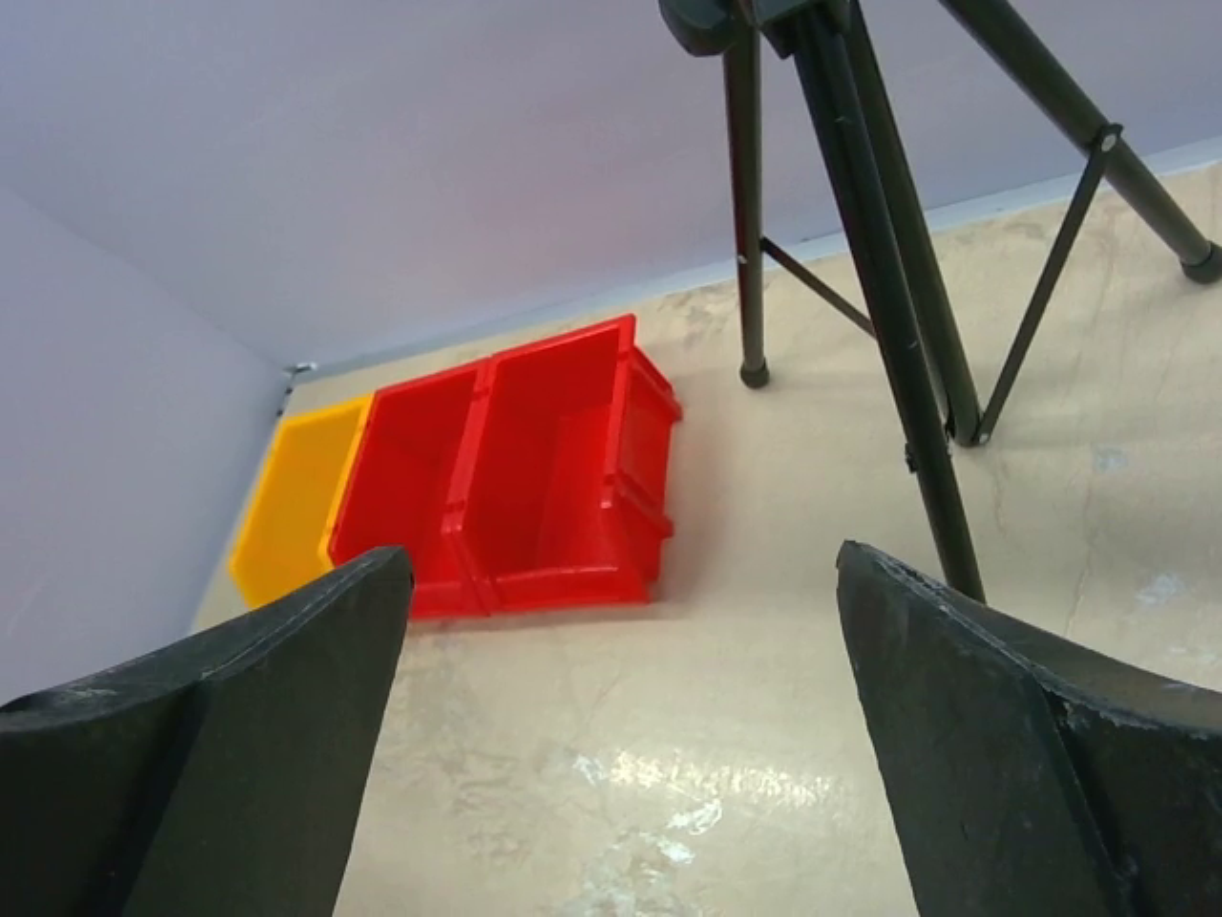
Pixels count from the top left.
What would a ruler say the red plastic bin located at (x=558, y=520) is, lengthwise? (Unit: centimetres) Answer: 18.2 cm.
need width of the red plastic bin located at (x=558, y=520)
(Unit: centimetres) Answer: 12.9 cm.
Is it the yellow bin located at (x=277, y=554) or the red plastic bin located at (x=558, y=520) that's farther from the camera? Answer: The yellow bin.
